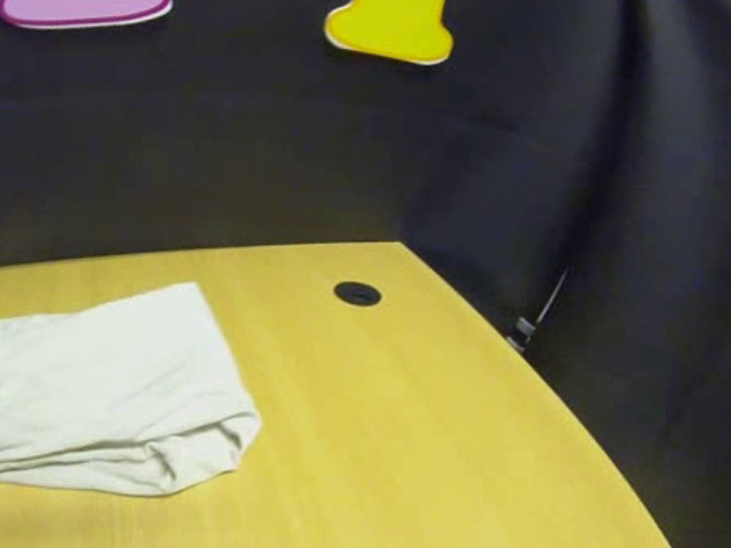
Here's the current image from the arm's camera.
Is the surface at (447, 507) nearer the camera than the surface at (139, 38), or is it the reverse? The surface at (447, 507)
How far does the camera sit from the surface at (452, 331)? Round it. 0.61 m
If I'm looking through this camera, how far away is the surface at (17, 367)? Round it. 0.38 m
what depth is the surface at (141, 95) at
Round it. 0.47 m
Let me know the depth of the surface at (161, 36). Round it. 0.44 m
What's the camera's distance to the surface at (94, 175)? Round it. 0.51 m
